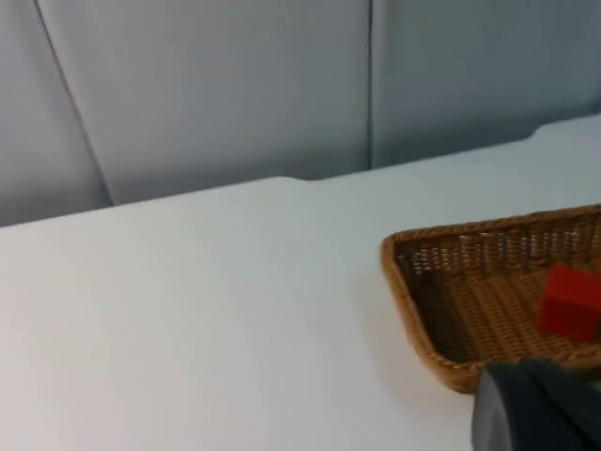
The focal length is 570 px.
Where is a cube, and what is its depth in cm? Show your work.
Position in the image: (572, 302)
Opposite edges: (570, 267), (570, 338)
Apparent size = 338 - 267 = 71 px
Actual size ≈ 7.0 cm
Distance from the camera = focal length · actual size / apparent size = 570 · 7.0 / 71 = 56.2 cm
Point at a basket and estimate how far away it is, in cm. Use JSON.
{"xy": [404, 291], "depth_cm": 56.3}
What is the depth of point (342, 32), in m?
0.77
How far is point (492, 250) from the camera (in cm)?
62.5
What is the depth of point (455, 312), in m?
0.60
